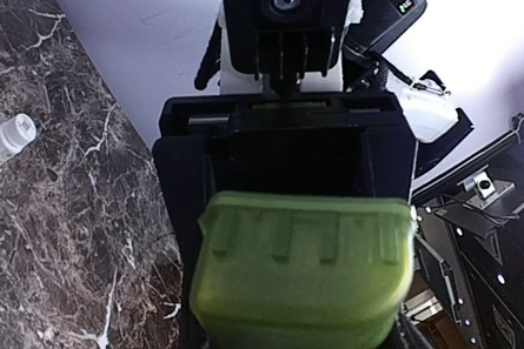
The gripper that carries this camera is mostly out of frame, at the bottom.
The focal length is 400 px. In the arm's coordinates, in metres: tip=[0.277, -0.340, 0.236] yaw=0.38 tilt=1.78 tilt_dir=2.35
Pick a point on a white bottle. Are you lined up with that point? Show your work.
White bottle: at (6, 141)
Where the gripper would land, going straight down: below the picture
Offset right in the picture ≈ -0.158 m
Offset up in the picture ≈ 0.177 m
Picture right, in the arm's axes = (cos(yaw), sin(yaw)) = (cos(0.38), sin(0.38)) = (0.929, 0.371)
Picture up, in the arm's axes = (-sin(yaw), cos(yaw)) = (-0.371, 0.929)
Move = offset right * picture right + offset up * picture up = -0.158 * (0.929, 0.371) + 0.177 * (-0.371, 0.929) = (-0.212, 0.106) m
Target = tip + move = (0.277, -0.340) + (-0.212, 0.106) = (0.065, -0.234) m
Distance to move = sqrt((-0.212)^2 + 0.106^2) = 0.237 m
Lined up (within 0.02 m)? 0.237 >= 0.02, so no
